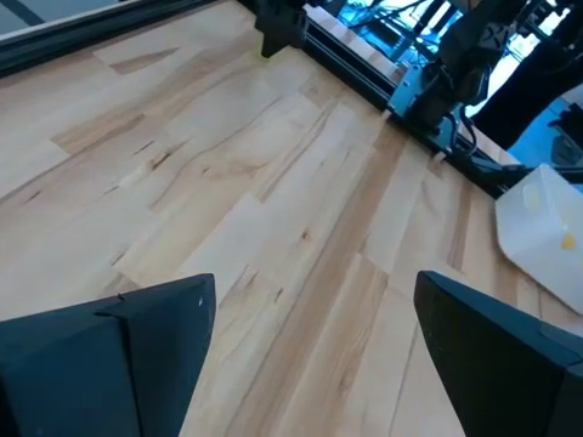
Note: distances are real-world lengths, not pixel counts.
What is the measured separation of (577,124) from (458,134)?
2.129 metres

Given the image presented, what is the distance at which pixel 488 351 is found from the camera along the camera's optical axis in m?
0.076

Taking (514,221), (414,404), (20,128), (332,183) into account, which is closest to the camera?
(20,128)

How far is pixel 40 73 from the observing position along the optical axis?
35.8 centimetres

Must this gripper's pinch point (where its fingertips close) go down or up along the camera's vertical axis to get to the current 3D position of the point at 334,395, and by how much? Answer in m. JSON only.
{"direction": "down", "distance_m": 0.123}

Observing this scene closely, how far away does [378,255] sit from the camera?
0.435m

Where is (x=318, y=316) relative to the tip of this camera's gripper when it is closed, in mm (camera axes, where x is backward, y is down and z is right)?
(-243, 67, 17)

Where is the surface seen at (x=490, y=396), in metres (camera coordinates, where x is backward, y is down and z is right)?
(-0.076, 0.034, 0.038)

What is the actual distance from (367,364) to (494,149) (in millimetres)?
576

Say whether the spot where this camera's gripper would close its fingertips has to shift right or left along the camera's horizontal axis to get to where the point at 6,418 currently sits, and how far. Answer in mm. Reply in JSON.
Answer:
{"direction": "left", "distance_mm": 35}

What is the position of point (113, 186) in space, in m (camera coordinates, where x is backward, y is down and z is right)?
(-0.329, -0.027, -0.151)

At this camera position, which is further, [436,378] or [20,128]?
[436,378]

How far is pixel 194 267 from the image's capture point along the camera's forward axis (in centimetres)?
32.3

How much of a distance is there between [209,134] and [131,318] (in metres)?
0.372

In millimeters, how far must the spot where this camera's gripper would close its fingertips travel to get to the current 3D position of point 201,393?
203

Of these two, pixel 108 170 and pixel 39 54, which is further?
pixel 39 54

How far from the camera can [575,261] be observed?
1.642ft

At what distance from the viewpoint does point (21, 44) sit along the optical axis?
35.0 centimetres

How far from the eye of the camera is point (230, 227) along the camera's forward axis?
0.363m

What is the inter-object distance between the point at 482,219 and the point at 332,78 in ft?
1.022

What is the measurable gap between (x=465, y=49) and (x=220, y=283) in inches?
17.71

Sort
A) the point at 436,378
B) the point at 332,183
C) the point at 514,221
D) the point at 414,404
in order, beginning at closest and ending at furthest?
the point at 414,404
the point at 436,378
the point at 332,183
the point at 514,221

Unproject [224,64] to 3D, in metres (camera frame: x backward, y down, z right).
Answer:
(-0.503, -0.197, -0.087)

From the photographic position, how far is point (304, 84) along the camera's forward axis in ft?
1.862

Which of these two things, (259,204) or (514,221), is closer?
(259,204)

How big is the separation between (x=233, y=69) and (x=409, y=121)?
28.2cm

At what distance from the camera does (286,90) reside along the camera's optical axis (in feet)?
1.755
